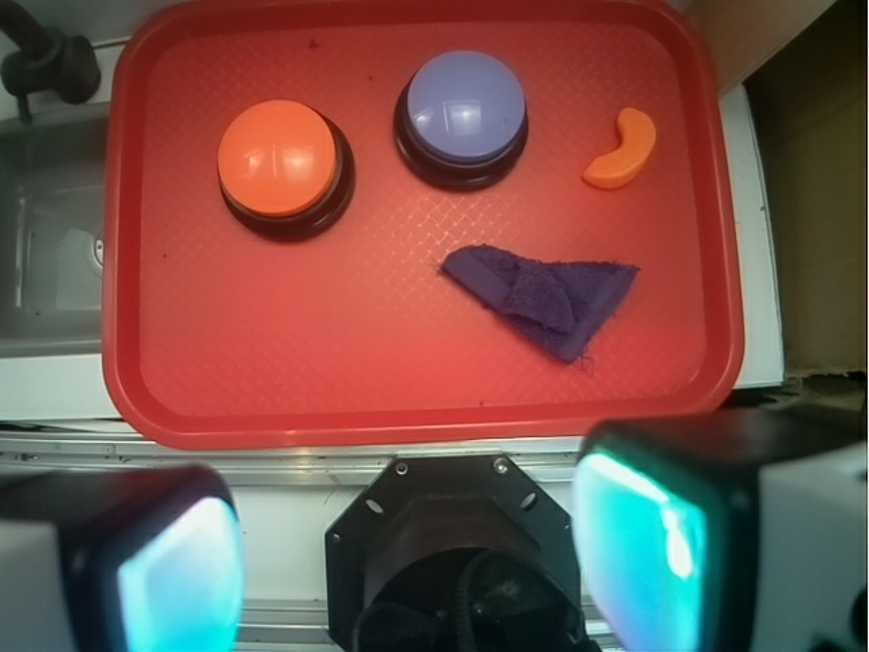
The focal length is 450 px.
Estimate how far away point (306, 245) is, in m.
0.282
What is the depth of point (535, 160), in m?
0.285
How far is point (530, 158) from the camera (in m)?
0.285
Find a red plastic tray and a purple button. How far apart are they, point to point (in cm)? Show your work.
Red plastic tray: at (340, 381), depth ≈ 28.0 cm
Purple button: at (462, 109), depth ≈ 25.0 cm
Gap across the image ≈ 17.3 cm
Depth gap = 28.0 − 25.0 = 3.0 cm
Distance = √(gap across the image² + depth gap²) = √(17.3² + 3.0²) = 17.6 cm
